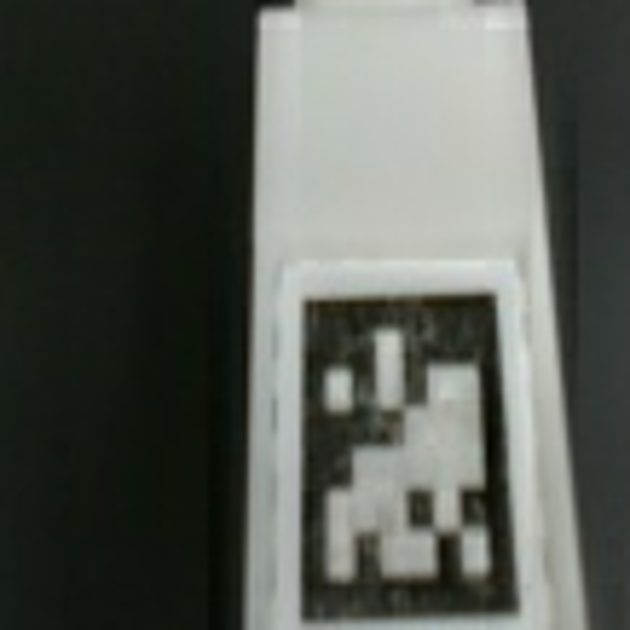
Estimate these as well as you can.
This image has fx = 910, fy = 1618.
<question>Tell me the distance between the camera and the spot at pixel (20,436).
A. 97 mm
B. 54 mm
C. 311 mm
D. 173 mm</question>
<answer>D.</answer>
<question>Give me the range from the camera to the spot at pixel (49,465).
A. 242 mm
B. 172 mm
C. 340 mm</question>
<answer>B.</answer>
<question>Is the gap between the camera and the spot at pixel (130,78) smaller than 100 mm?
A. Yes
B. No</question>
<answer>B.</answer>
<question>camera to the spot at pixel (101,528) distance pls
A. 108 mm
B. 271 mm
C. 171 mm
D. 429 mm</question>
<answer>C.</answer>
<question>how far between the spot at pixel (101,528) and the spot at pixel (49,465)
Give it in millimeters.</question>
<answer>12 mm</answer>
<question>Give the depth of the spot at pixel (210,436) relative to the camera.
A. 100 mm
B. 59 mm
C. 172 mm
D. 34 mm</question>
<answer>C.</answer>
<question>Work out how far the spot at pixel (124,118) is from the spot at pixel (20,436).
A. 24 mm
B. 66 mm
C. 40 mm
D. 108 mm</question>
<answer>C.</answer>
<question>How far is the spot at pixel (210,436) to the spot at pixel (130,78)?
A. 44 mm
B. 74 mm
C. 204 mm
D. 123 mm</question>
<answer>A.</answer>
